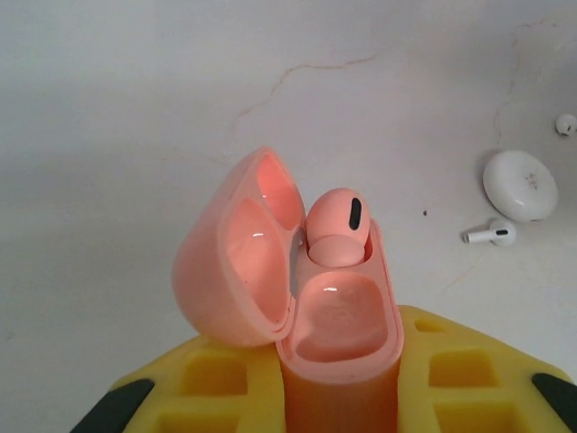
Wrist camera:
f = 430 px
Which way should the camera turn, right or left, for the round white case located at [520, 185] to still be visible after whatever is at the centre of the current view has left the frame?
right
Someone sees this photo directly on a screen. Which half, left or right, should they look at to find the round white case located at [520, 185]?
right
